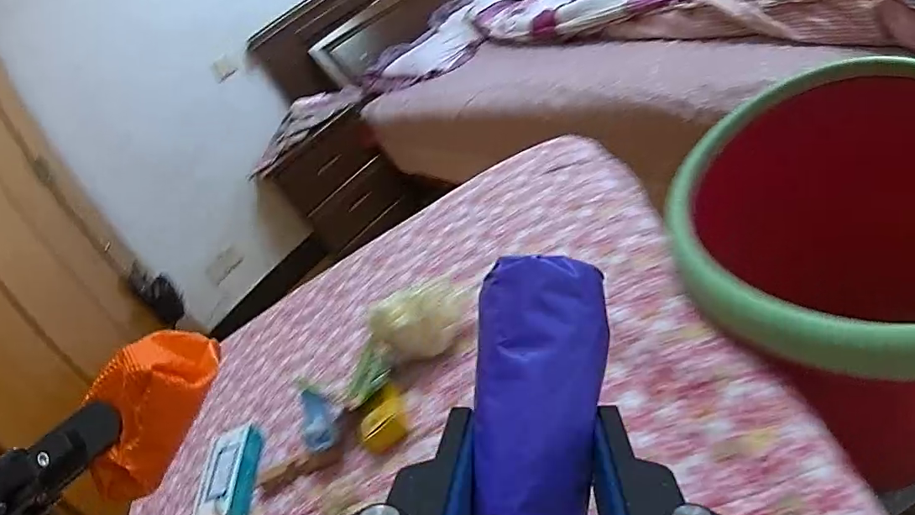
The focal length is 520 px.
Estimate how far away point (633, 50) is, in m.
0.915
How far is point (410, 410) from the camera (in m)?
0.302
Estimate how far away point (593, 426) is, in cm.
11.6
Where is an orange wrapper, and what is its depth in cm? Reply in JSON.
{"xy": [158, 380], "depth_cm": 14.3}
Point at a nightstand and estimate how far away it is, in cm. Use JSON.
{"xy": [335, 176], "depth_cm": 178.5}
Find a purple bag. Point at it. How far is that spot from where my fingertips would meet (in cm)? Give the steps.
Where the fingertips would meet: pixel (535, 434), depth ≈ 12.9 cm
Purple bag: pixel (540, 308), depth ≈ 12.0 cm
Forward = object depth - fingertip depth = 12.0 - 12.9 = -0.9 cm
Right of the fingertips ≈ 0.1 cm
Down from the fingertips ≈ -3.3 cm
Total distance = √(forward² + right² + down²) = √((-0.9)² + 0.1² + (-3.3)²) = 3.4 cm
